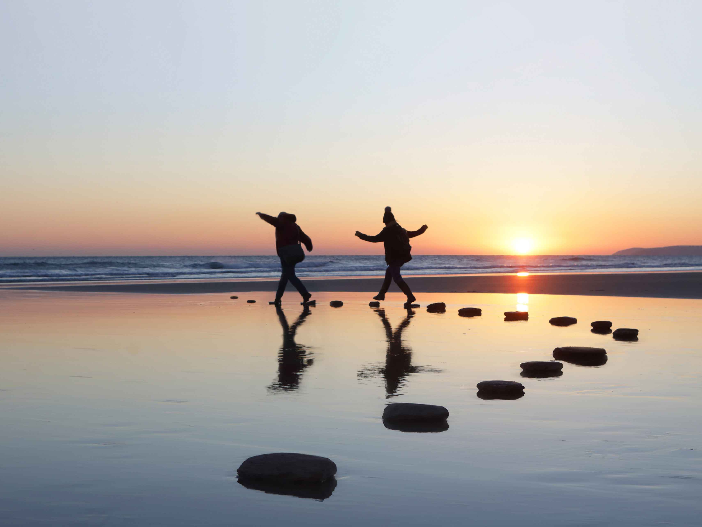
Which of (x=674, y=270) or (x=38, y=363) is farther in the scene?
(x=674, y=270)

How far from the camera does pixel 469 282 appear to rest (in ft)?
78.1

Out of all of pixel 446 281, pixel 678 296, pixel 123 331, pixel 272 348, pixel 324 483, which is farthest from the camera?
pixel 446 281

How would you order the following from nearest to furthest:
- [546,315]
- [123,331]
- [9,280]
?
[123,331]
[546,315]
[9,280]

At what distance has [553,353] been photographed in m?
6.49

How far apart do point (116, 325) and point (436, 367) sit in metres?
5.24

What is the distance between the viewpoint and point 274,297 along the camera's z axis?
17098 mm

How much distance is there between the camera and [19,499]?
2.70 metres

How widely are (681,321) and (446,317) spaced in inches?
133

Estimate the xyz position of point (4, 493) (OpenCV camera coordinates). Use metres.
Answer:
(-1.34, 0.89, 2.77)

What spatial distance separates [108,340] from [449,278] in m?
20.8

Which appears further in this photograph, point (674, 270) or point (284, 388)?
point (674, 270)

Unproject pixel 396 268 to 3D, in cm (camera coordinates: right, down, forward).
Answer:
(90, 9, 1419)

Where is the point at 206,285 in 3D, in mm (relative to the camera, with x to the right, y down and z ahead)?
(-4637, 691, 22908)

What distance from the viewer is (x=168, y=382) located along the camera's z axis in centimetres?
523

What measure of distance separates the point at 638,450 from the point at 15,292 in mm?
17997

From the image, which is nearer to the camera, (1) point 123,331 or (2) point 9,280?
(1) point 123,331

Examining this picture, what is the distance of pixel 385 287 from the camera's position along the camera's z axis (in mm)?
14603

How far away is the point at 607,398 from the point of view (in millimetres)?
4577

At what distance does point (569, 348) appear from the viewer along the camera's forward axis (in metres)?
6.28

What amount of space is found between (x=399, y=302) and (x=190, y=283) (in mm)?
10883

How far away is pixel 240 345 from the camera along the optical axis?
7.47 meters

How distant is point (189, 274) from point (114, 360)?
29.8 m
